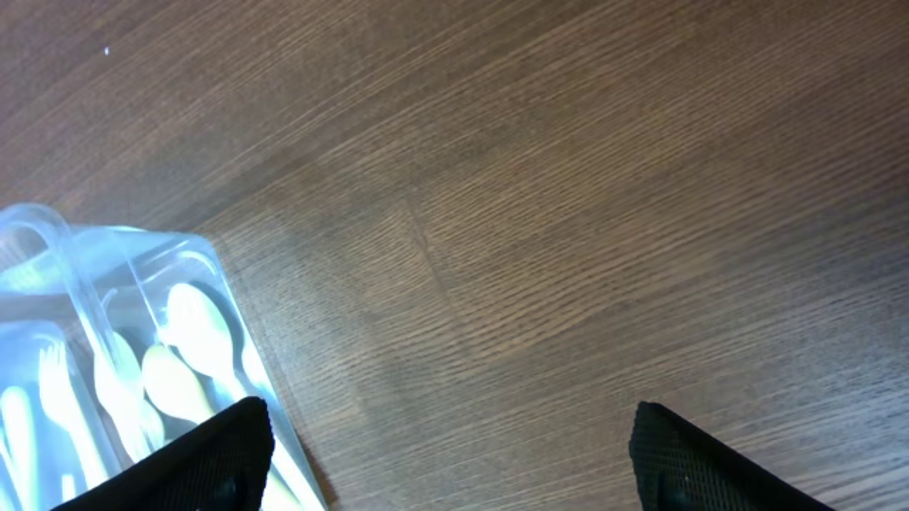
Compute the lateral displacement of the white fork located at column 54, row 385 from the center of the fingertips. Tell me briefly.
Answer: 272 mm left.
How far does the hand need to go straight ahead to be even with the white fork located at column 54, row 385? Tell me briefly.
Answer: Something like 173 mm.
